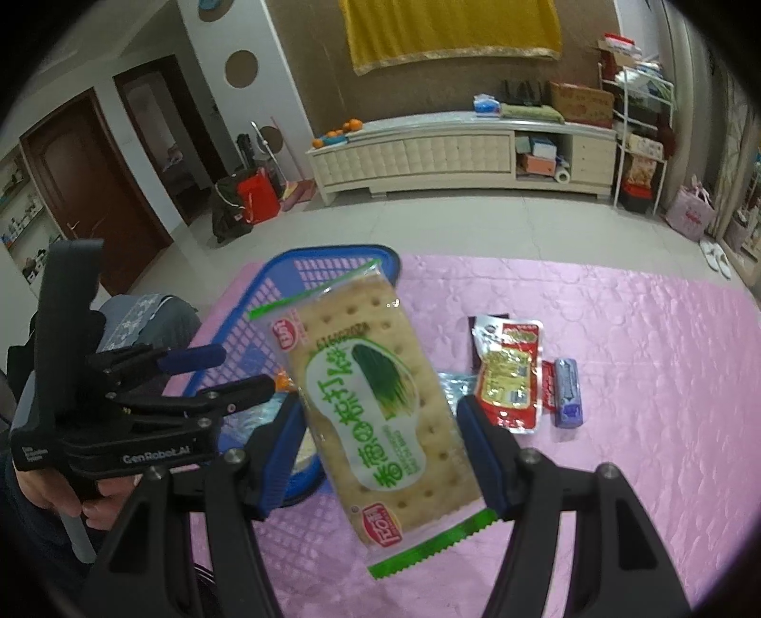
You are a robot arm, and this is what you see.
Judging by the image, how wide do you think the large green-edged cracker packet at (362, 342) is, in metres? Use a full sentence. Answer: A grasp on the large green-edged cracker packet at (362, 342) requires a jaw opening of about 0.059 metres.
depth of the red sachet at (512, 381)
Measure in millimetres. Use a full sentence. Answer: Along the camera's viewing axis, the red sachet at (512, 381) is 278 millimetres out.
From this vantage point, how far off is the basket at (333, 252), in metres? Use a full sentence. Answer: Looking through the camera, the basket at (333, 252) is about 0.315 metres away.
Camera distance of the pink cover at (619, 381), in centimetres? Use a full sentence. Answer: The z-distance from the camera to the pink cover at (619, 381) is 25.3 centimetres.
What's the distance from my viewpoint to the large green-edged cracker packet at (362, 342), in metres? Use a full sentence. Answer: From the lens, the large green-edged cracker packet at (362, 342) is about 0.128 metres away.
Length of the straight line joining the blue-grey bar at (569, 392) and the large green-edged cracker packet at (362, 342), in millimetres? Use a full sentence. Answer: A string stretched from the blue-grey bar at (569, 392) to the large green-edged cracker packet at (362, 342) would measure 243 millimetres.
